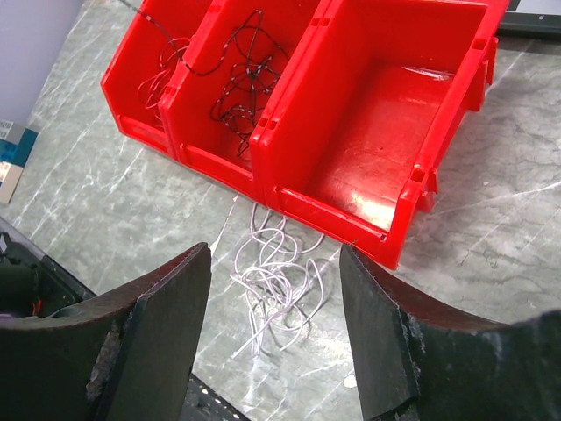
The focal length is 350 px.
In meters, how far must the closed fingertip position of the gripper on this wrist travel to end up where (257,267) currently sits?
0.179

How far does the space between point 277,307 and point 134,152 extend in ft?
0.944

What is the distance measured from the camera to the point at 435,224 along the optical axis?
26.3 centimetres

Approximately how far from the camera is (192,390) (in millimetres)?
321

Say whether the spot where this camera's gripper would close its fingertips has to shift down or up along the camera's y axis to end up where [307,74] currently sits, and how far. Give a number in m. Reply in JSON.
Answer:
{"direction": "up", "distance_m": 0.119}

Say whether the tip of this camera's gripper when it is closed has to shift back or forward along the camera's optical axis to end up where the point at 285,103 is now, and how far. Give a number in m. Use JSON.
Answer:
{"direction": "forward", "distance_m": 0.106}

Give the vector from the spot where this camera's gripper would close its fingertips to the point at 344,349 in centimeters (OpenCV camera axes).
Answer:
(5.0, 9.2, 12.1)

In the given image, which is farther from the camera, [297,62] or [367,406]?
[297,62]

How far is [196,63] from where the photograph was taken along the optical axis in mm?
317

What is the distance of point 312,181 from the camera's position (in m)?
0.317

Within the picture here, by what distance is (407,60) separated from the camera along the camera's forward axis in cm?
29.5

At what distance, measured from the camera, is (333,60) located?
275 mm

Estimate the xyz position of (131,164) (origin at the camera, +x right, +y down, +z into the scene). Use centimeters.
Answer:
(-20.2, -5.8, 44.4)

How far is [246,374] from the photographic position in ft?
0.989

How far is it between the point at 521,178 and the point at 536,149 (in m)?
0.024

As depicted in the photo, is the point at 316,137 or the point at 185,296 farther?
the point at 316,137

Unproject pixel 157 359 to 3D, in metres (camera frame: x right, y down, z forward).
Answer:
(-0.034, 0.039, 0.089)

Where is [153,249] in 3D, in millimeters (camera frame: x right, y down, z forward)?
(-152, 46, 389)

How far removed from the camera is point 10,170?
555 mm

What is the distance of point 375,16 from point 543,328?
0.924 ft

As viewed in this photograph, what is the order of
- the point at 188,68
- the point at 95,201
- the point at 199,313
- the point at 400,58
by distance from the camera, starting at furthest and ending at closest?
the point at 95,201
the point at 188,68
the point at 400,58
the point at 199,313

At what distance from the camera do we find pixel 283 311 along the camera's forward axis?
0.986 ft

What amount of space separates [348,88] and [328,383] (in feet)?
0.823

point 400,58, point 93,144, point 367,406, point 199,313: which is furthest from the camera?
point 93,144

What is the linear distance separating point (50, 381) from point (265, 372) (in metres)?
0.267

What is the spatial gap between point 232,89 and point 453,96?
22.5cm

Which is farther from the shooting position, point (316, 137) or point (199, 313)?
point (316, 137)
